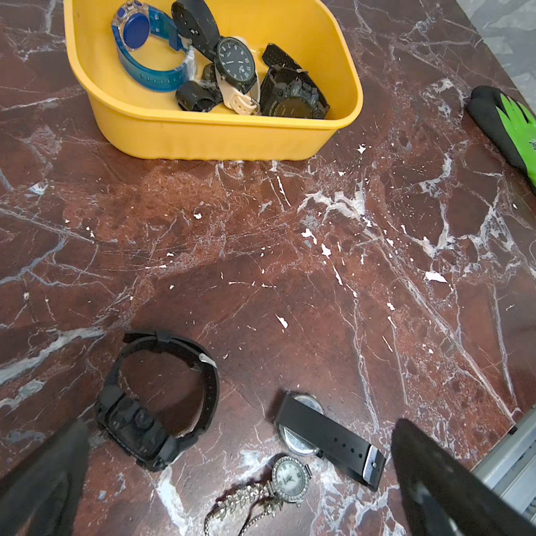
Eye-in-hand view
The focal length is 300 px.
Operator: Would a coin placed midway between the black-strapped watch at (123, 417) and the black watch at (228, 52) be on the left of the black watch at (228, 52) in the photo? Answer in JSON.
Robot: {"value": "yes"}
Operator: If I want to set a napkin beside the black watch at (228, 52) on the side away from the black-strapped watch at (123, 417), which side of the black watch at (228, 52) is that in the image, right or left? Answer in JSON.
Robot: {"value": "right"}
Operator: Hooking the storage box at (141, 119) and towing it leftward across the picture would take it which way, toward the centre or away from the centre? Answer in JSON.
Robot: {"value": "away from the centre"}
